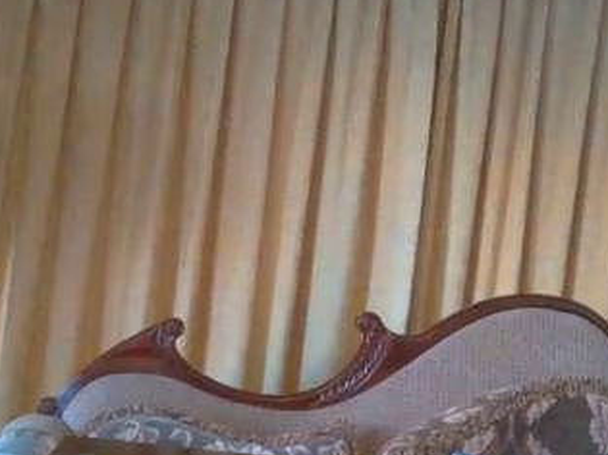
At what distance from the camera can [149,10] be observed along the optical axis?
8.831ft

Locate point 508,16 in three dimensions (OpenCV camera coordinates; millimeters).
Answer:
(741, -768, 2920)

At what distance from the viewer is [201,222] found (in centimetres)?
267.4

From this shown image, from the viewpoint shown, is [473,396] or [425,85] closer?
[473,396]

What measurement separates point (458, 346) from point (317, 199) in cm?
80.1

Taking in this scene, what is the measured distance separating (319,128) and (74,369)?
1.218 m

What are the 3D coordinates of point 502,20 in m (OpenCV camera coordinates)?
(0.719, -0.753, 2.915)

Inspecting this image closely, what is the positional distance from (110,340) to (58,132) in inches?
29.56

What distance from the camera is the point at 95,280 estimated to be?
102.82 inches

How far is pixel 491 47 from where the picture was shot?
2.898m

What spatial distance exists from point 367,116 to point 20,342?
57.84 inches

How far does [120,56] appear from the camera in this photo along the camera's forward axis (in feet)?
8.748

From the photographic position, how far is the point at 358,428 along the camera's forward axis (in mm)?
2082

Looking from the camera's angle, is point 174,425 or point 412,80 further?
point 412,80

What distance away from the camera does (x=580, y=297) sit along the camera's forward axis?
9.331 feet

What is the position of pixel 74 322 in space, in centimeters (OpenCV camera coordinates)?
(-80.8, 33.5, 259.4)

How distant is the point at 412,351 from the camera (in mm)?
2222

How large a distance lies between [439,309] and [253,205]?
2.535 feet

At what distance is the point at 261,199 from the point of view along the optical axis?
8.888 ft

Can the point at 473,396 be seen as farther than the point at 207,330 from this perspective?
No

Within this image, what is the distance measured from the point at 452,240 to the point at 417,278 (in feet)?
0.645
